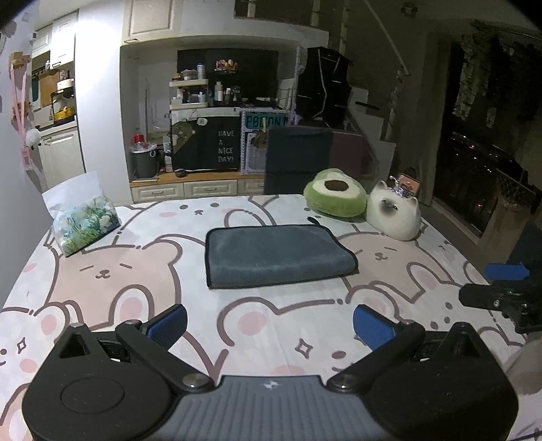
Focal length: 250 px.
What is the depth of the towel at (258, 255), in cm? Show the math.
True size: about 30.1 cm
Edge pixels: (204, 261), (344, 246)
Size in pixels = sqrt((344 - 204)^2 + (261 - 246)^2) = 141 px
Distance from the camera = focal length * true size / size in pixels = 250 * 30.1 / 141 = 53.4 cm
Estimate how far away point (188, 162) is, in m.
2.11
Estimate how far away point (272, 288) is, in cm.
46.3
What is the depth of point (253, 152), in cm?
211.4
